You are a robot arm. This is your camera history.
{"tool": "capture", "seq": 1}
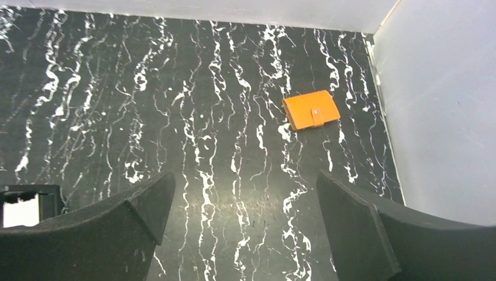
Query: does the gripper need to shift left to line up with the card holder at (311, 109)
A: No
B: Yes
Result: A: No
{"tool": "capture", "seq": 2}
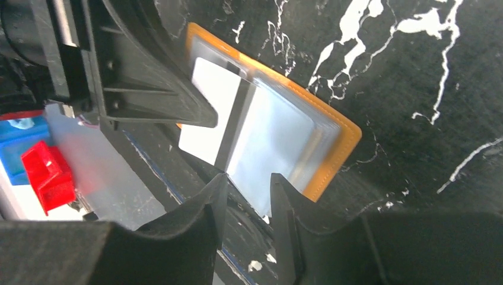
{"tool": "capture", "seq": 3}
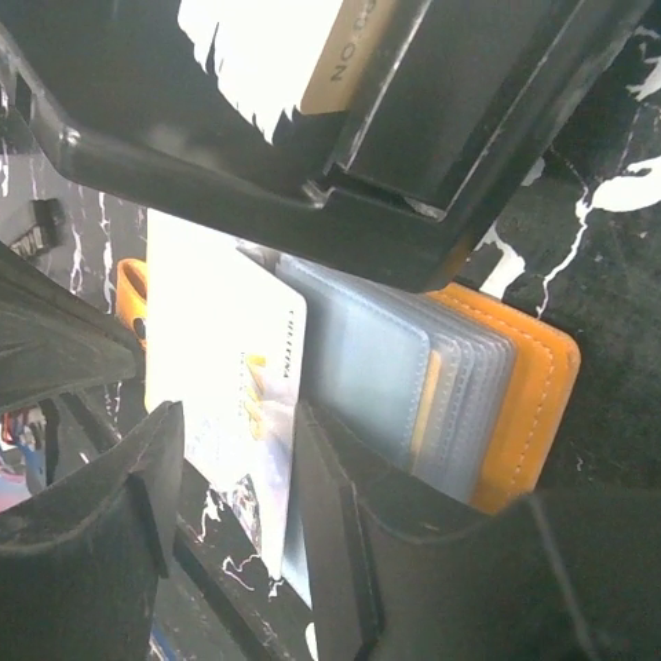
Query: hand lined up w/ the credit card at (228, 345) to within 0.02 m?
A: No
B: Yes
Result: B: Yes
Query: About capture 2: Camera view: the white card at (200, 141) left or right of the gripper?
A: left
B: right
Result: A: left
